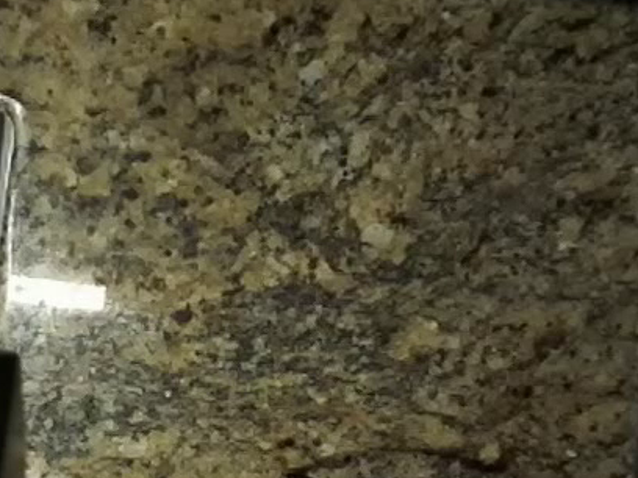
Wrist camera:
please estimate depth for the spot at (460, 374)
Reply in plain English.
The camera is separated from the spot at (460, 374) by 25.5 in.
distance the spot at (266, 247) and the spot at (57, 147)
Reply in plain English.
A string stretched from the spot at (266, 247) to the spot at (57, 147) would measure 4.7 in.
In this picture, how far from the camera is the spot at (266, 247)? Reply in plain English.
The range from the camera to the spot at (266, 247) is 22.7 in.
Straight-line distance, the spot at (249, 102) to the spot at (410, 150)? Reply in plain English.
The distance of the spot at (249, 102) from the spot at (410, 150) is about 3.4 in.
The spot at (57, 147) and the spot at (416, 303): which one is nearer to the camera? Reply in plain English.
Measured from the camera, the closer of the spot at (57, 147) and the spot at (416, 303) is the spot at (57, 147).
What's the spatial distance between the spot at (460, 374) and the spot at (416, 303)? Reply in plain English.
The distance of the spot at (460, 374) from the spot at (416, 303) is about 2.2 in.
How much distance separates the camera from the spot at (8, 425)? Reply in plain English.
In this image, the depth of the spot at (8, 425) is roughly 5.1 in.
Could you estimate how far the spot at (249, 102) is from the camera? Reply in plain English.
The z-distance from the camera to the spot at (249, 102) is 21.2 in.
